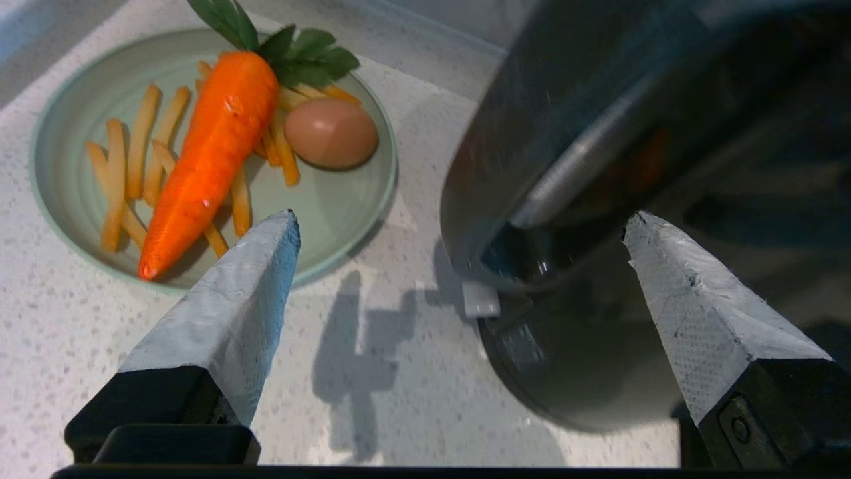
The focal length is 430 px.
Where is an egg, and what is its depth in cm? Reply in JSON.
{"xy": [331, 133], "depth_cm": 26.8}
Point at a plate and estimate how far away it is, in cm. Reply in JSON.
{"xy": [66, 219], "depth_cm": 22.7}
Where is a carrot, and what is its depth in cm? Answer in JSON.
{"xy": [212, 146], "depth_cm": 23.9}
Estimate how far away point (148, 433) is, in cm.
6.2
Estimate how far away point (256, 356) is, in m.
0.094
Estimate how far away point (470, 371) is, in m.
0.252
